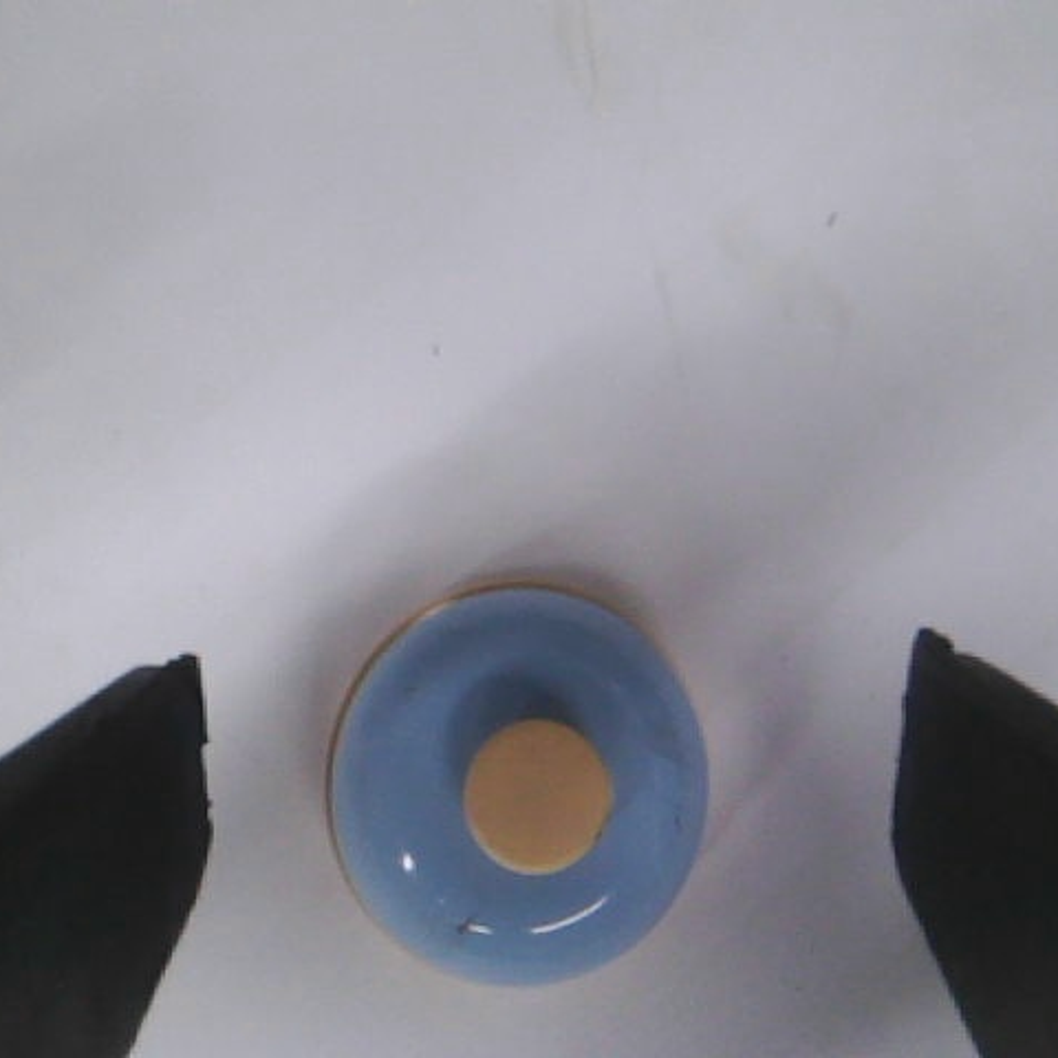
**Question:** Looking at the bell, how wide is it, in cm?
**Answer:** ~5.7 cm.

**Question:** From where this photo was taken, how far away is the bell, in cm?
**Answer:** ~15.0 cm.

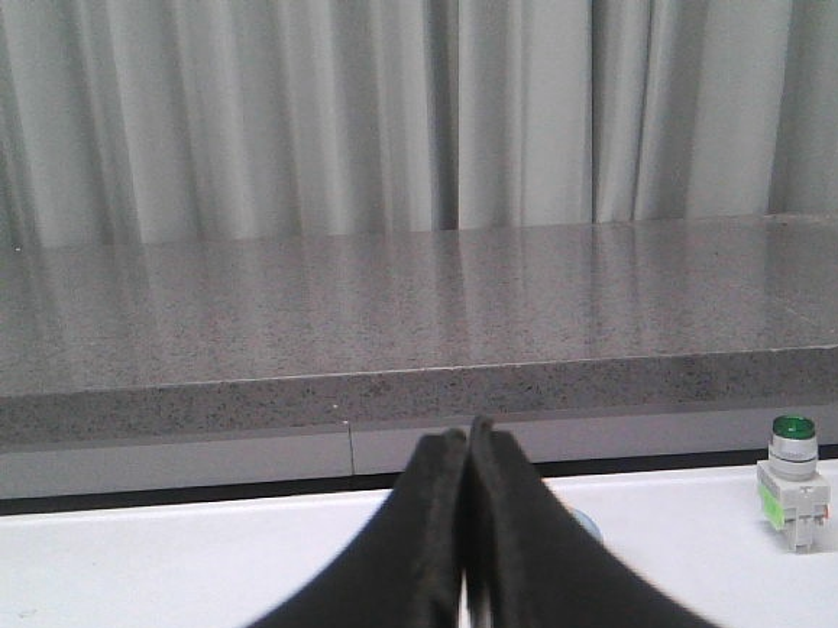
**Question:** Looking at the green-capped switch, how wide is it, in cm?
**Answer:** ~4.0 cm.

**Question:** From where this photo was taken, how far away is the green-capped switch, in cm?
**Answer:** ~43.5 cm.

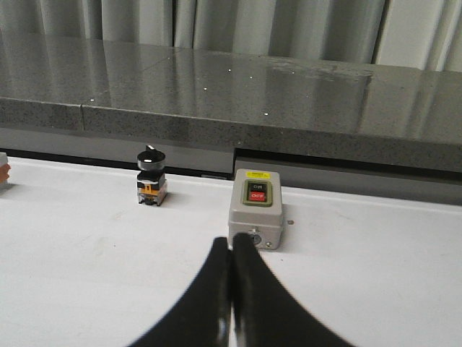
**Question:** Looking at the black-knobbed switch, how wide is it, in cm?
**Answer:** ~3.4 cm.

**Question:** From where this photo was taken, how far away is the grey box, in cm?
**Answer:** ~38.1 cm.

